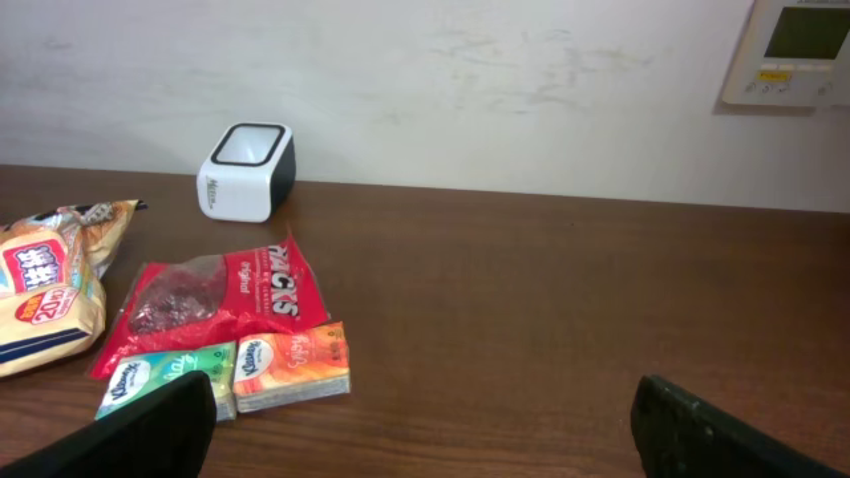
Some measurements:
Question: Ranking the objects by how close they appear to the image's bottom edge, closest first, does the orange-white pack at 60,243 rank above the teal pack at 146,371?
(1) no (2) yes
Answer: 1

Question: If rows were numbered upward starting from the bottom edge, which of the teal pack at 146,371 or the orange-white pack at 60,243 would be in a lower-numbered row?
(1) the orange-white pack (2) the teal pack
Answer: 2

